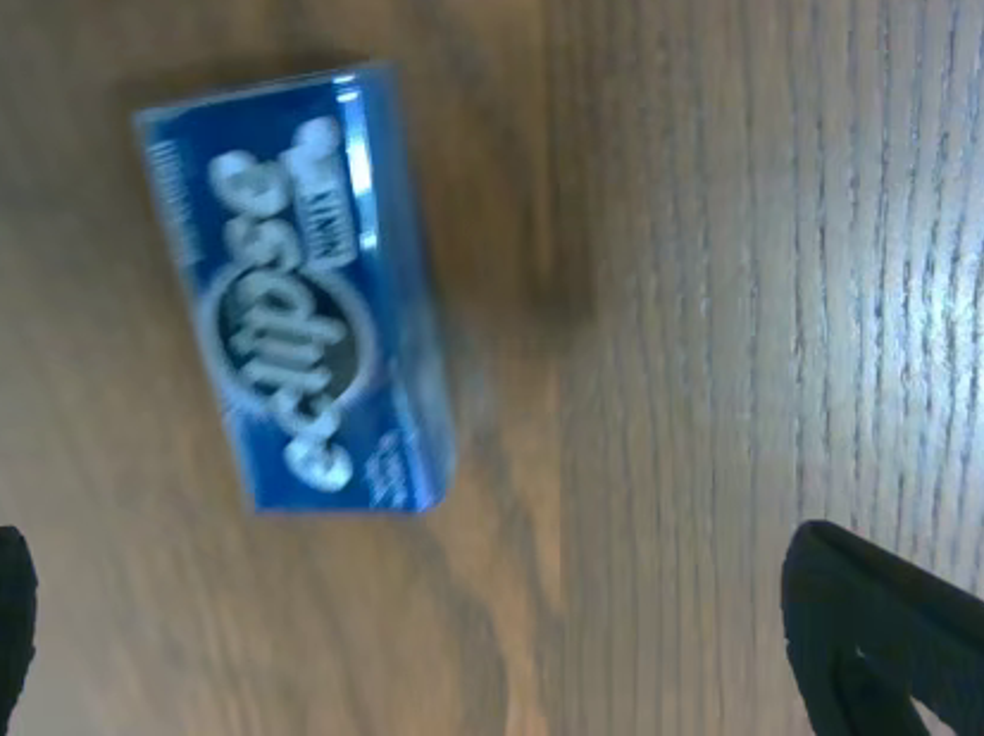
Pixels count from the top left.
### whats the distance to the glossy blue packet @ (x=272, y=156) from the gripper fingers
Report lengths in cm.
6.5 cm

